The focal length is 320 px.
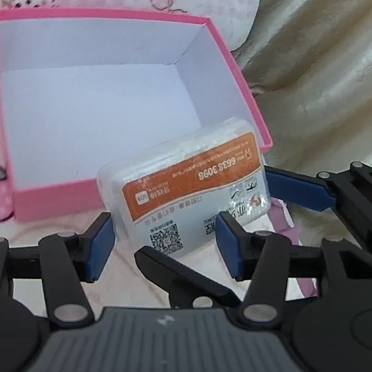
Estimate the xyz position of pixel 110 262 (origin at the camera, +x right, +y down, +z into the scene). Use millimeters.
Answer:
(-82, 86, 343)

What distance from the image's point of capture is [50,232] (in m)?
0.324

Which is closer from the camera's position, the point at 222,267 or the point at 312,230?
the point at 222,267

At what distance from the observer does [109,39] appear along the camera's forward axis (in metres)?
0.377

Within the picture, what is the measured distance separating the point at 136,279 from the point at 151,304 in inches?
1.30

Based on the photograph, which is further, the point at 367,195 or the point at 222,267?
the point at 222,267

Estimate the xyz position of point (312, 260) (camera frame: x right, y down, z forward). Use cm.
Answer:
(4.0, 2.4, 9.4)

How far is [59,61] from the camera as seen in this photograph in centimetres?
37.9

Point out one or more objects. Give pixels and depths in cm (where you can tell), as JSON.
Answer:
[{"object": "open pink box", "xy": [48, 197], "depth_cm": 25.4}, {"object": "clear plastic packet", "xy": [183, 189]}]

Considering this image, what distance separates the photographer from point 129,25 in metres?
0.364

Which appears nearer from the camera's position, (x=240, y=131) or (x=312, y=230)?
(x=240, y=131)

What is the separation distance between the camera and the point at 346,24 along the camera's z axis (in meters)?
0.598

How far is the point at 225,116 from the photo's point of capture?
1.401ft

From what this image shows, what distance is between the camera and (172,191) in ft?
0.495

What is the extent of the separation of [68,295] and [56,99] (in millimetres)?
363

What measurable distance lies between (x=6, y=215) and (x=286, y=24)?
73.3 cm

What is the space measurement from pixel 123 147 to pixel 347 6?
23.72 inches

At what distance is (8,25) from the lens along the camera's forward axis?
281 millimetres
